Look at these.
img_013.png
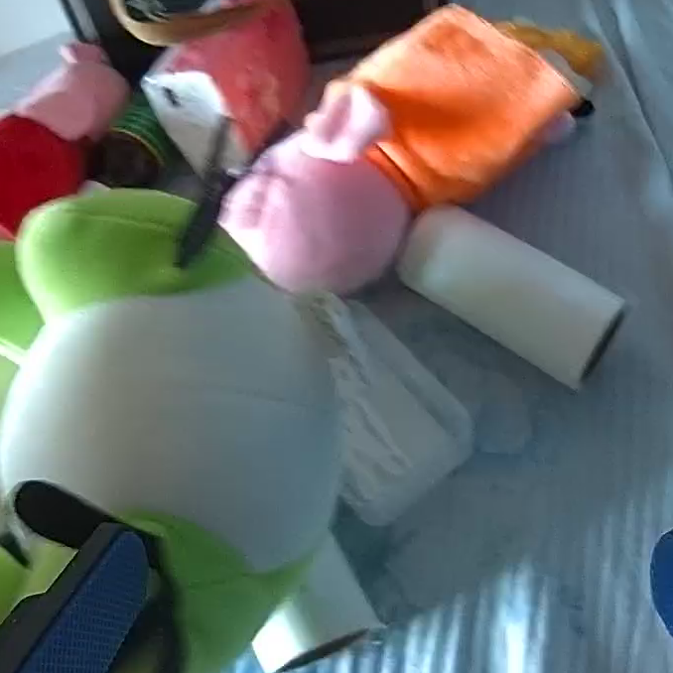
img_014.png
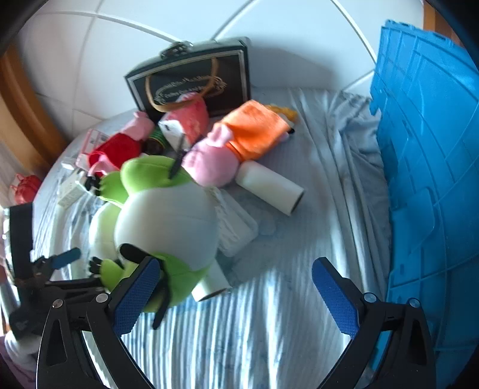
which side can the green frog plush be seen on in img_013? left
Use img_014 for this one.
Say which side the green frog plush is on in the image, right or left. left
